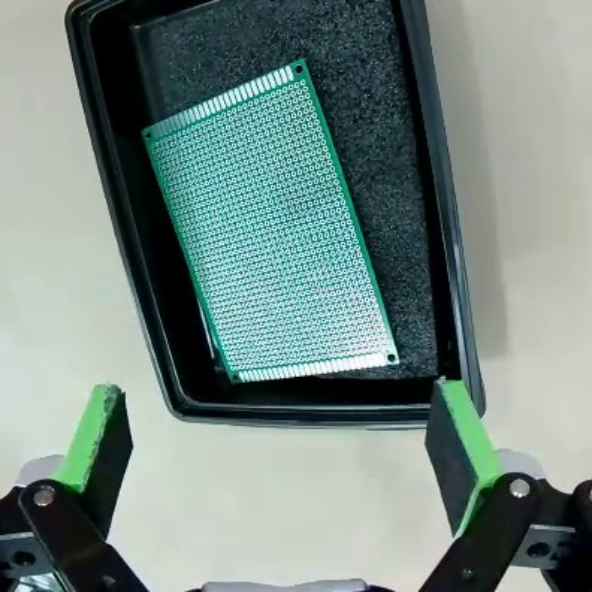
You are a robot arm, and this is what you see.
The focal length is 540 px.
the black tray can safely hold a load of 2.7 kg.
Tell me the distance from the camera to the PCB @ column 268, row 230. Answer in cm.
about 21.2 centimeters
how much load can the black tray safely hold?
it can safely hold 2.7 kg.
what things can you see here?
a green perforated circuit board, a black tray, gripper fingers and a pale surface
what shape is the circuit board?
it's a flat rectangle.
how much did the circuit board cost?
i can't tell its price from a photo.
